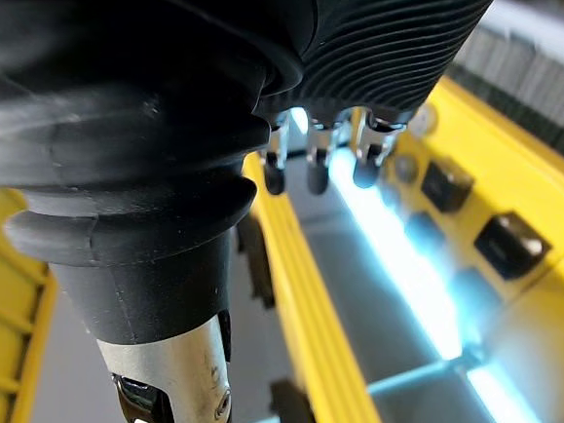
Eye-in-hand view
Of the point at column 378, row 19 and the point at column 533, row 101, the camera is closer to the point at column 378, row 19.
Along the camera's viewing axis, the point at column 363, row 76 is 0.096 m out.
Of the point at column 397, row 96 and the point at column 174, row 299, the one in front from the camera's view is the point at column 174, row 299.
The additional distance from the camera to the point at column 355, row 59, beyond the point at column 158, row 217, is 0.028 m.
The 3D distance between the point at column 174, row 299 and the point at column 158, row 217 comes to 0.026 m.
